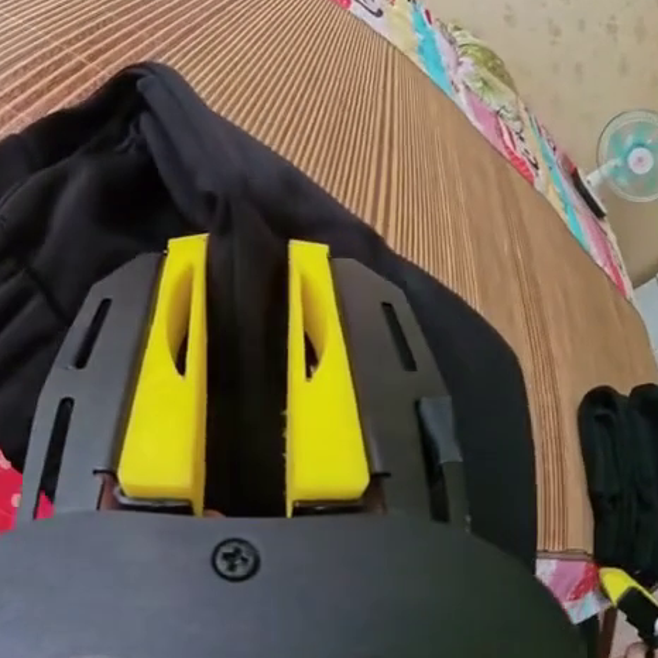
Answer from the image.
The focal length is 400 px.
1. Seen from the camera, which is farther off, the point at x=477, y=54 or the point at x=343, y=184?
the point at x=477, y=54
2. Calculate the distance from the point at x=575, y=120 to the point at x=561, y=10. (Unit: centimetres)
50.2 cm
3. What's farther from the viewpoint: the point at x=561, y=10 or the point at x=569, y=393?
the point at x=561, y=10
4. What is the distance between the camera and the point at x=472, y=108? (Unit: centimetres)
97.1 cm
5. closest to cam between the point at x=372, y=51 and the point at x=575, y=120?
the point at x=372, y=51
